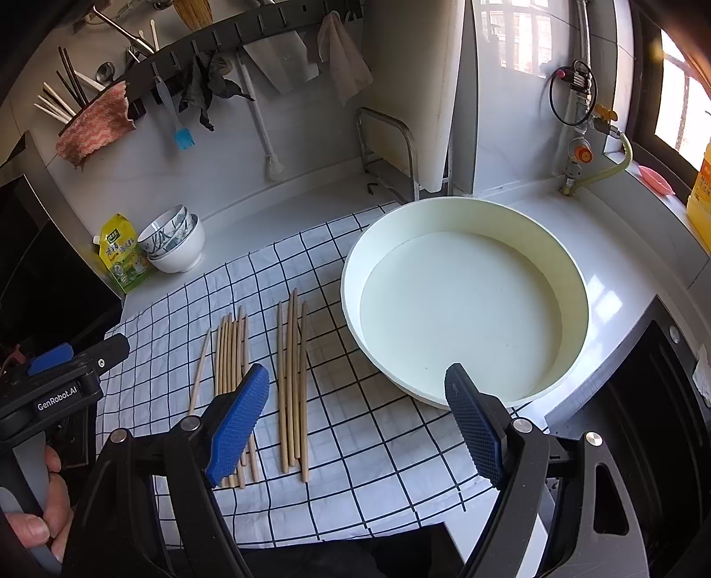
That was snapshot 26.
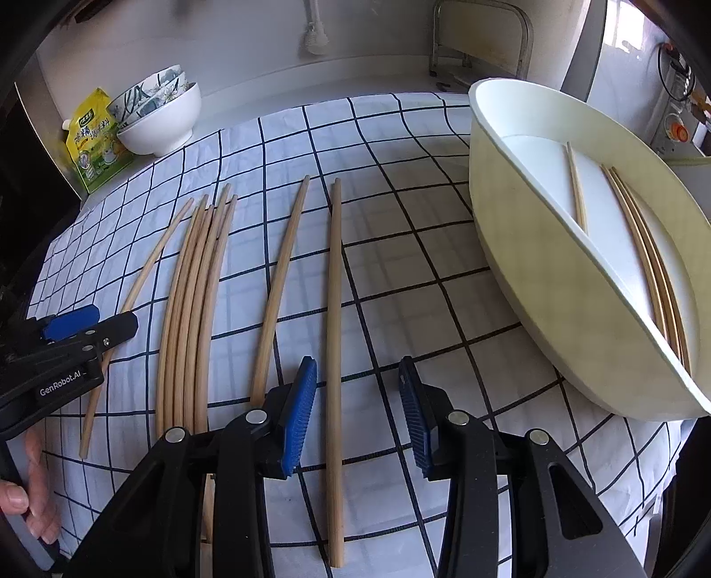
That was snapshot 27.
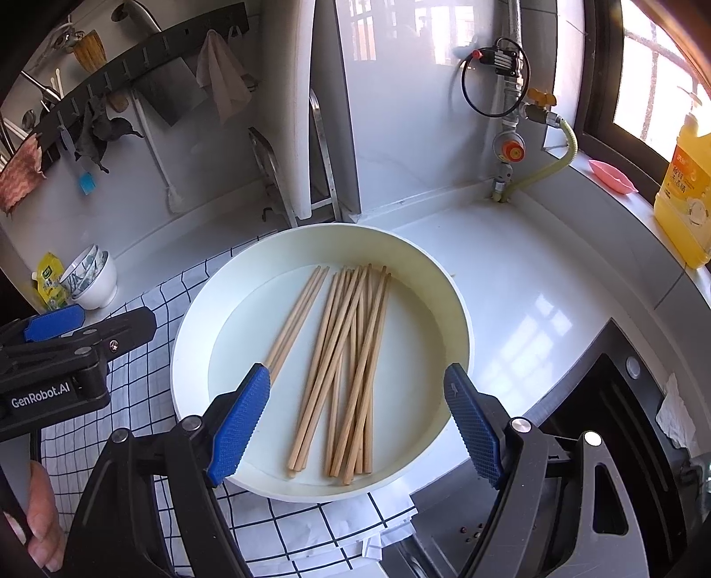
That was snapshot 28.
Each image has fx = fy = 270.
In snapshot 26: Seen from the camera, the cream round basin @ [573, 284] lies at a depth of 26 cm.
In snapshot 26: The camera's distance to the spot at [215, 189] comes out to 50 cm.
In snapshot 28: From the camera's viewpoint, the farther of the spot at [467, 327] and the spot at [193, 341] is the spot at [193, 341].
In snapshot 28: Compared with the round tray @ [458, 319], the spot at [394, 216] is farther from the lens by 17 cm.
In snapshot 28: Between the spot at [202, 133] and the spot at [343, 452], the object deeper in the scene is the spot at [202, 133].
